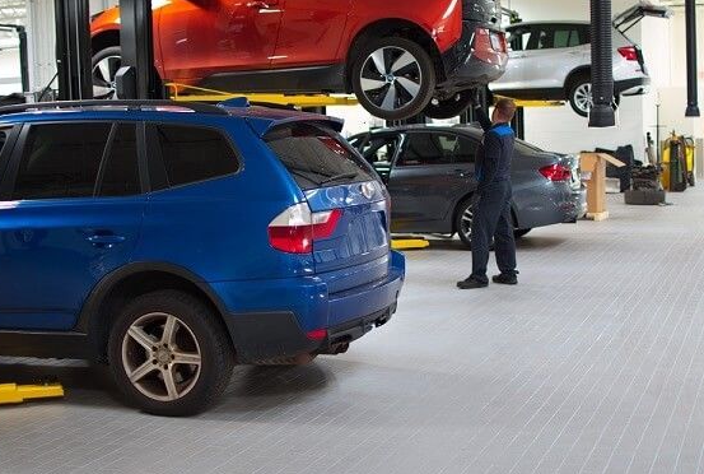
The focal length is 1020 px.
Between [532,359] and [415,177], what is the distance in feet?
18.3

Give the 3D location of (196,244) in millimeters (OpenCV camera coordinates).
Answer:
(-732, 33, 4809)

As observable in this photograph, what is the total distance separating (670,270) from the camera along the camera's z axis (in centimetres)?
993

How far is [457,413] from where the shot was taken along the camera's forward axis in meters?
5.02

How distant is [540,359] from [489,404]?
42.5 inches

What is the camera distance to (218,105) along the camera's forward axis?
5252 millimetres

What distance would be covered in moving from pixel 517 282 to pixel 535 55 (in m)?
8.26

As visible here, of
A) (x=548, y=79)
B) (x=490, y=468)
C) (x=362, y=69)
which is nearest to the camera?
(x=490, y=468)

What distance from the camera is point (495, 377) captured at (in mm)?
5736

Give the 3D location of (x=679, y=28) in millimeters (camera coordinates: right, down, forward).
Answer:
(11207, -7130, 34767)

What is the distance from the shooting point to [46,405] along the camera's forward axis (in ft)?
17.4

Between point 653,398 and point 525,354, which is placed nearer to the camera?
point 653,398

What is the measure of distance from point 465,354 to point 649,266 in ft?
14.9

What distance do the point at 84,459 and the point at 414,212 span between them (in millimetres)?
7492

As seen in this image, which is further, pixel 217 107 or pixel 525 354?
pixel 525 354

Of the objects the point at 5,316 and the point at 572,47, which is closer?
the point at 5,316

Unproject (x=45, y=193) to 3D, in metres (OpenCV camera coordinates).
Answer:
(-1.54, -0.22, 5.14)

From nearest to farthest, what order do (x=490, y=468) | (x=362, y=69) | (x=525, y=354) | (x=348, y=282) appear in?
(x=490, y=468), (x=348, y=282), (x=525, y=354), (x=362, y=69)

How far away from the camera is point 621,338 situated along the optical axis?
22.3 feet

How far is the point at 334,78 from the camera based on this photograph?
8654 millimetres

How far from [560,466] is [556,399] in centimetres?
110

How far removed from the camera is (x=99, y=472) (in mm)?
4237

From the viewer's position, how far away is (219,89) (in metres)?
9.17
